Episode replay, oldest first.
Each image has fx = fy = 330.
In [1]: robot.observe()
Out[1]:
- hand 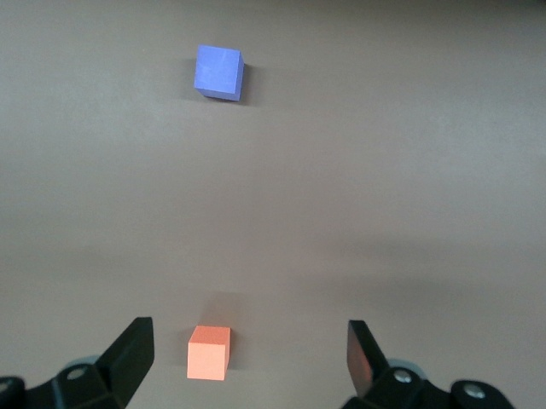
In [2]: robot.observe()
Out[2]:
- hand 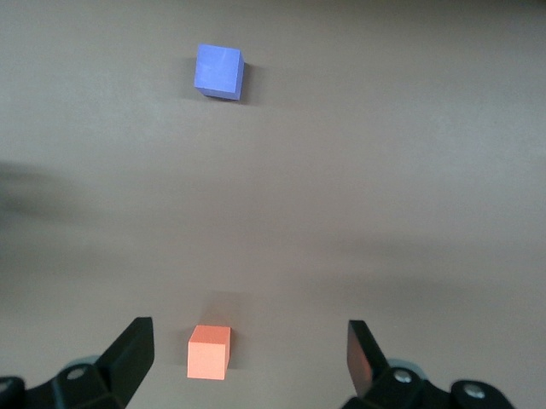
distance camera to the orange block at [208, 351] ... 53cm
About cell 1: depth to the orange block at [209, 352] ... 53cm
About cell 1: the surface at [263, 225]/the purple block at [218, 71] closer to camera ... the purple block at [218, 71]
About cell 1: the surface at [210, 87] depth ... 46cm
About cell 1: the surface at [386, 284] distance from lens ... 57cm
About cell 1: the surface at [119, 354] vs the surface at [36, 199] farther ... the surface at [36, 199]
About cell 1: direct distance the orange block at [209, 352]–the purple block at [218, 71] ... 43cm
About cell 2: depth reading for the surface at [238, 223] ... 55cm
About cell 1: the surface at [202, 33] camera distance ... 51cm
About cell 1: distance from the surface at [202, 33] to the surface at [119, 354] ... 51cm
